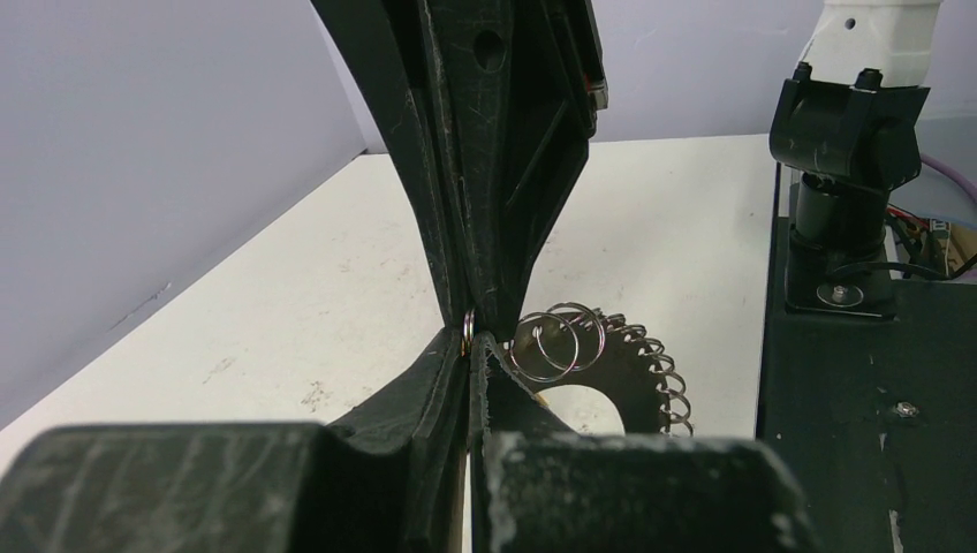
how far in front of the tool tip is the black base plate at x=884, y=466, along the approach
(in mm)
19 mm
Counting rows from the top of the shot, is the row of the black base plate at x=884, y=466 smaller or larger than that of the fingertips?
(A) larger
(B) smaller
A
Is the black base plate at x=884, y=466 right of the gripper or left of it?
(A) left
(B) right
B
